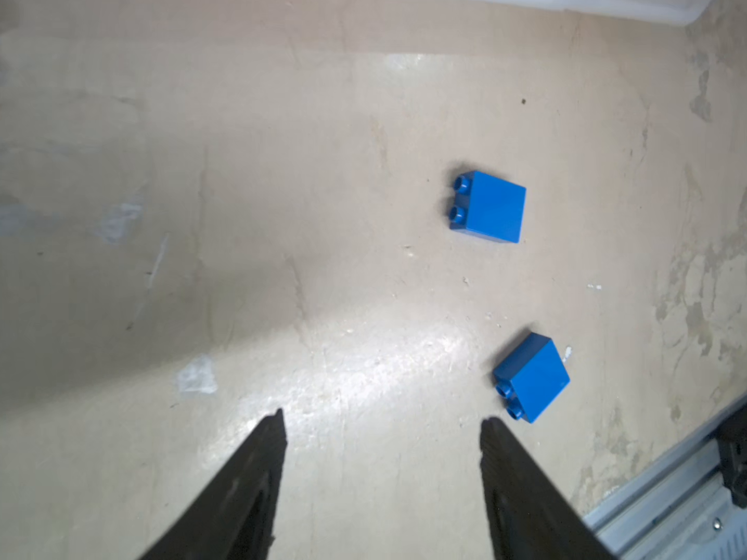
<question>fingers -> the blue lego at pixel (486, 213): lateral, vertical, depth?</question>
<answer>right: 5.9 cm / up: 1.2 cm / forward: 11.9 cm</answer>
